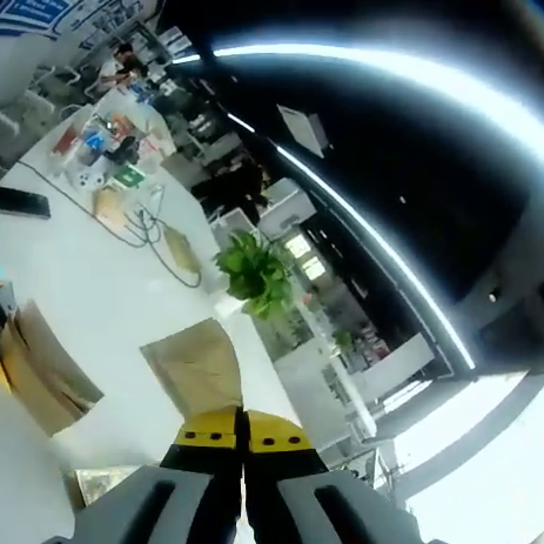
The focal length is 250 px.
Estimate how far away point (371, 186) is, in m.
3.201
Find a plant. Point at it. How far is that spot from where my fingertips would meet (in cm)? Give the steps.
Where the fingertips would meet: at (271, 391), depth ≈ 12.8 cm
Plant: at (255, 269), depth ≈ 85.6 cm
Forward = object depth - fingertip depth = 85.6 - 12.8 = 72.8 cm
Right of the fingertips ≈ 0.4 cm
Down from the fingertips ≈ -12.2 cm
Straight-line distance = √(forward² + right² + down²) = √(72.8² + 0.4² + (-12.2)²) = 73.8 cm
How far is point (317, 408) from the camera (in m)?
1.054
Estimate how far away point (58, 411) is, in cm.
17.5
